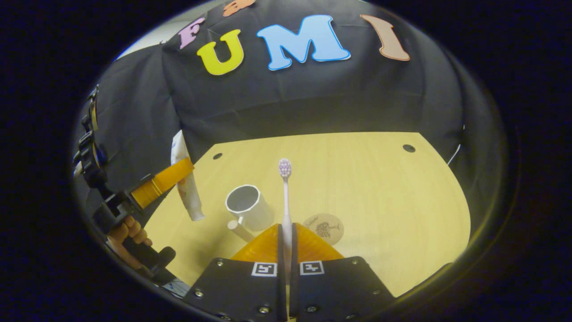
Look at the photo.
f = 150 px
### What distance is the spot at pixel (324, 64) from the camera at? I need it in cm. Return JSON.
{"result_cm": 40}

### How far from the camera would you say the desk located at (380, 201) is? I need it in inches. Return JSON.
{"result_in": 11}

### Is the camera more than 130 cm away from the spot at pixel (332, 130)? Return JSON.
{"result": false}

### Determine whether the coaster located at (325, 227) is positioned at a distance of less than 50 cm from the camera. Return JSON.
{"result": true}

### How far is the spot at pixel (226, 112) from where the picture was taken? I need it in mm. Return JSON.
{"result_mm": 667}

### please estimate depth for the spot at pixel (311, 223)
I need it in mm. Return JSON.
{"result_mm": 284}

